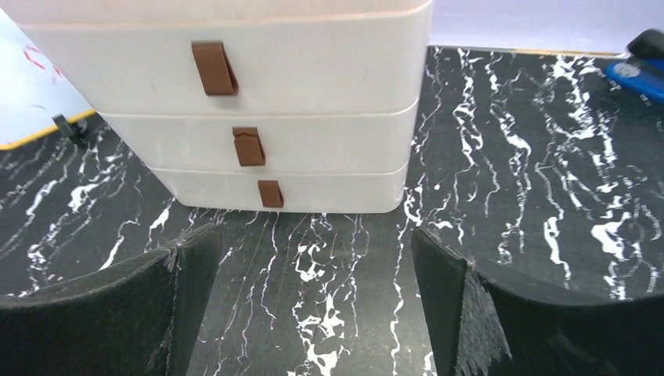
Operator: Would a small pan to the left move the brown handle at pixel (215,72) closer to the edge of the picture?
Robot: no
Operator: The brown handle would vanish from the frame earliest under a pan in which direction, left or right?
Robot: right
